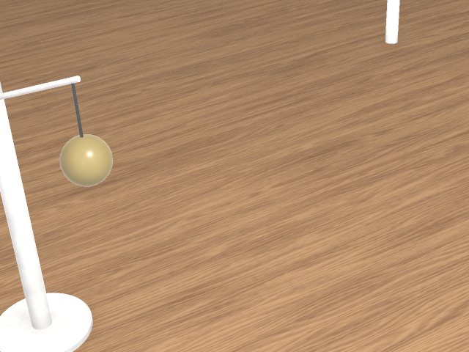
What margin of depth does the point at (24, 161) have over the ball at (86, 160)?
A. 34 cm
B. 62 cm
B
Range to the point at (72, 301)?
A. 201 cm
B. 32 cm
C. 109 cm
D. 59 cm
C
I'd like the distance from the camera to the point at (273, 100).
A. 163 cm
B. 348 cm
A
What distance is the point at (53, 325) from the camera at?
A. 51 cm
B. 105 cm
B
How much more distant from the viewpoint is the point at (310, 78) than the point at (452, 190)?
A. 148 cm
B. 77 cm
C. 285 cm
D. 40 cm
D
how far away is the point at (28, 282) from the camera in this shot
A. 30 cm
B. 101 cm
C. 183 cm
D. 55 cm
B
